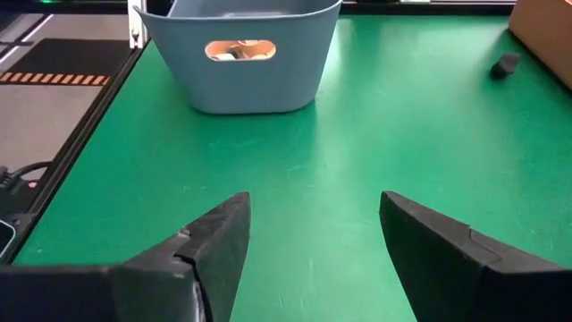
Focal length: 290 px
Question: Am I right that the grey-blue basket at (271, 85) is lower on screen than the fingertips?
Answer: No.

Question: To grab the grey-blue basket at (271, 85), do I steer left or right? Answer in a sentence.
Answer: The grey-blue basket at (271, 85) is positioned to the gripper's left.

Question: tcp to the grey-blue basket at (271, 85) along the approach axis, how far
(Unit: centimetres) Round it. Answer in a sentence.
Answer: Along where the gripper points, the separation between its tips and the grey-blue basket at (271, 85) is 20cm.

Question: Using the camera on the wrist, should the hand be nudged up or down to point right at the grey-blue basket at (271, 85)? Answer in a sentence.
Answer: To point straight at the grey-blue basket at (271, 85), the robot's hand shifts in its camera picture up.

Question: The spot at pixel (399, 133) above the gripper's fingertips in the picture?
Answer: Yes.

